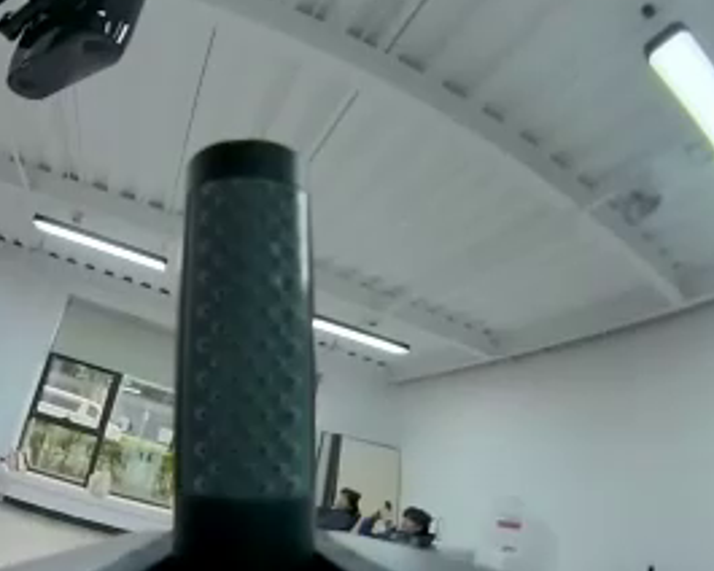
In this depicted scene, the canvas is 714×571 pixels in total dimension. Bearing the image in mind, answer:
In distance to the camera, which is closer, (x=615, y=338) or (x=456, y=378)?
(x=615, y=338)

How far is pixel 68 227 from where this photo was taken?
105.37 inches

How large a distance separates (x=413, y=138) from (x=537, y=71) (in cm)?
69.0

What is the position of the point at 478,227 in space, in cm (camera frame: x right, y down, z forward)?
(80.0, -38.2, 274.7)

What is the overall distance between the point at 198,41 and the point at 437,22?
106.5 cm

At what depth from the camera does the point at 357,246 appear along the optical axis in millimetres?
3143

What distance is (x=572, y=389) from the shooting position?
11.206ft

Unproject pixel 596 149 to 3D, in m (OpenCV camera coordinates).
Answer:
(1.237, -0.694, 2.019)

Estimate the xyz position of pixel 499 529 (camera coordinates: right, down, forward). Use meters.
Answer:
(1.240, 1.915, 3.010)

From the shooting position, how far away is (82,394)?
387.2cm

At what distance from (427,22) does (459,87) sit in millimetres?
353

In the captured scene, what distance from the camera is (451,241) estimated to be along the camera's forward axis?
9.583ft

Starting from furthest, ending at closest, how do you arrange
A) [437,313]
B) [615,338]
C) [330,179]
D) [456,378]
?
[456,378] → [437,313] → [615,338] → [330,179]

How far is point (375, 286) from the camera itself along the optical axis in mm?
3668

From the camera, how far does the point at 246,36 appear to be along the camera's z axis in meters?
1.465

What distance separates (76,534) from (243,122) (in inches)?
157.61

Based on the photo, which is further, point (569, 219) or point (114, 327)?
point (114, 327)

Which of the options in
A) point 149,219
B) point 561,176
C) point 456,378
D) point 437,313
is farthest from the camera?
point 456,378

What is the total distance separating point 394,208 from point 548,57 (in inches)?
50.52

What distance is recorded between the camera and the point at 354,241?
3.064 m

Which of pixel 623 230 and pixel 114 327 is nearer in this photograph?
pixel 623 230

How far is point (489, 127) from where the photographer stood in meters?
1.894

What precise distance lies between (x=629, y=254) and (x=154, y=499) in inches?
195.77
